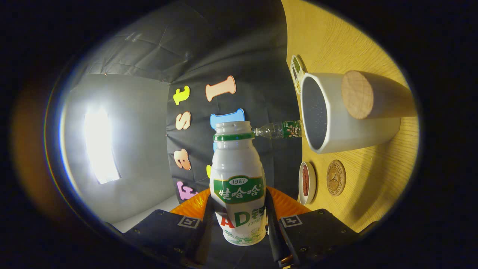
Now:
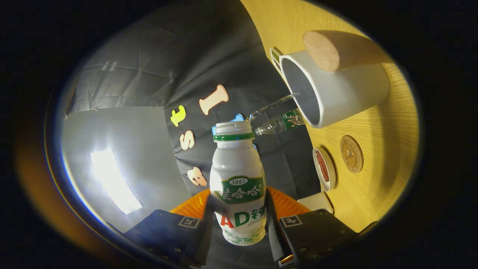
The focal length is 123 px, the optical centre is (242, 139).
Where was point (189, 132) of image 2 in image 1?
[187, 113]
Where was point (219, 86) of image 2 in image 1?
[229, 76]
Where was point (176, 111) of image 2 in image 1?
[180, 90]
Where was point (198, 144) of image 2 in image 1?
[192, 127]
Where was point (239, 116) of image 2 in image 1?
[240, 110]
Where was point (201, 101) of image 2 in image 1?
[208, 86]
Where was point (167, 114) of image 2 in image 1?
[171, 91]
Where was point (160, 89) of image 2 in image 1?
[172, 67]
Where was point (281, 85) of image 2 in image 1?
[291, 93]
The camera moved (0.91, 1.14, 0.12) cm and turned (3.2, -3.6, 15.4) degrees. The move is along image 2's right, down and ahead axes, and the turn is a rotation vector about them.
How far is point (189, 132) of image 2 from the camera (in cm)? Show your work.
Same point in image 1: (187, 113)
Lens distortion: too large to triangulate
Estimated depth ≈ 109.4 cm
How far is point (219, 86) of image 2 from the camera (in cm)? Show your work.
Same point in image 1: (229, 76)
Lens distortion: too large to triangulate
Estimated depth ≈ 89.8 cm
